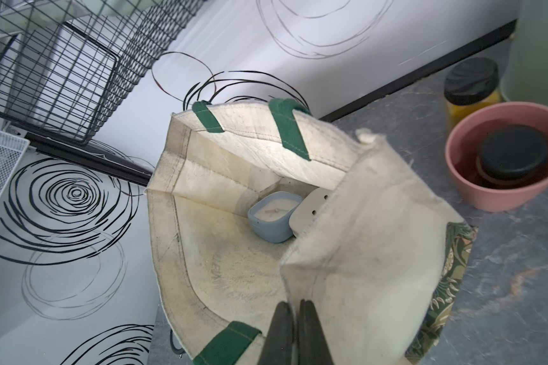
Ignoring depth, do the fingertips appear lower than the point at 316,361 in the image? No.
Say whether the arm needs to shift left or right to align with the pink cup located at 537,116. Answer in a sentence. From the hand's current position, the pink cup located at 537,116 is to the right.
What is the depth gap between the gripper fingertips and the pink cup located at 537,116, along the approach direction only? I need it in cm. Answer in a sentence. The approach depth from the fingertips to the pink cup located at 537,116 is about 12 centimeters.
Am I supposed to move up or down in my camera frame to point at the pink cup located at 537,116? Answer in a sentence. For pointing at the pink cup located at 537,116, the required shift in the wrist image is up.
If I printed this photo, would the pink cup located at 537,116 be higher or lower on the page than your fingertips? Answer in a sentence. The pink cup located at 537,116 is higher in the photo.
